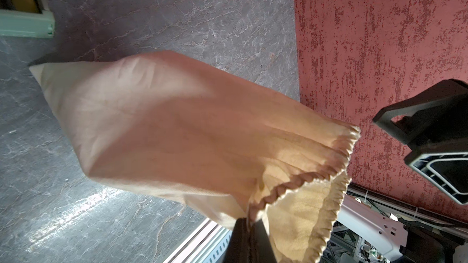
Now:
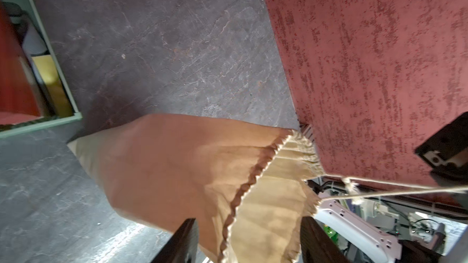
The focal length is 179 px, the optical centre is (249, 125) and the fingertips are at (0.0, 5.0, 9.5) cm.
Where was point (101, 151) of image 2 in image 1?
[76, 89]
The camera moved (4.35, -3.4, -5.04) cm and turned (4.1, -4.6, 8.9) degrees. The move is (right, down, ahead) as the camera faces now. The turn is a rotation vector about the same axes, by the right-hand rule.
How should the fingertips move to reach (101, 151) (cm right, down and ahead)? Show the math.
In image 1: (76, 89)
Lens distortion: small, but non-square pixels can throw off triangulation
Estimated depth ≈ 23.3 cm
Right of the camera ≈ -19.4 cm
Down from the camera ≈ 3.2 cm
From the fingertips = (right, down, depth) − fingertips = (-19.4, 3.2, 23.3) − (0.0, 5.0, 9.5) = (-19.4, -1.8, 13.8) cm
Between the fingers? no
